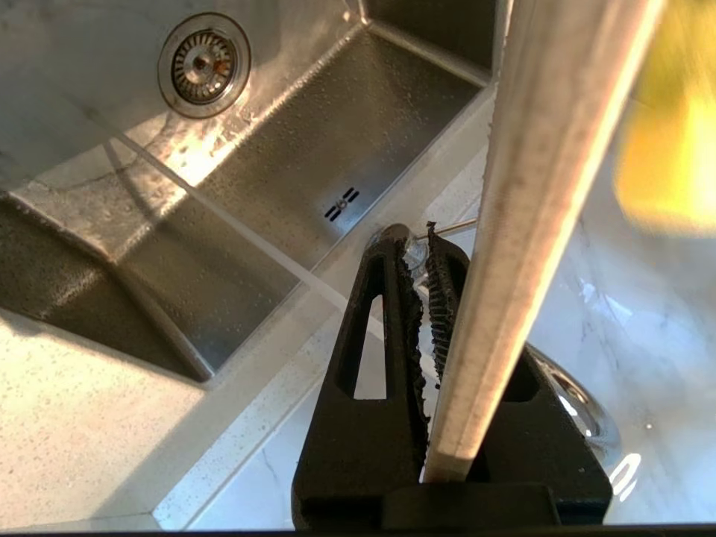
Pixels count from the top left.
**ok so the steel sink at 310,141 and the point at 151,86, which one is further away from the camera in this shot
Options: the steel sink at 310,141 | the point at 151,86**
the steel sink at 310,141

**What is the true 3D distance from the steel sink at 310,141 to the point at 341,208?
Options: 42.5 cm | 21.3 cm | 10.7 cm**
10.7 cm

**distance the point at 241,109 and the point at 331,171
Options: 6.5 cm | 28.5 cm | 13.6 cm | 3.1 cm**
13.6 cm

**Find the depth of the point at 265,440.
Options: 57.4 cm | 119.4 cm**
57.4 cm

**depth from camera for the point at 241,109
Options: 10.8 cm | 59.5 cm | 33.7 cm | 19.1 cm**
59.5 cm

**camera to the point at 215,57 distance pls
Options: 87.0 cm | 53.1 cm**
53.1 cm

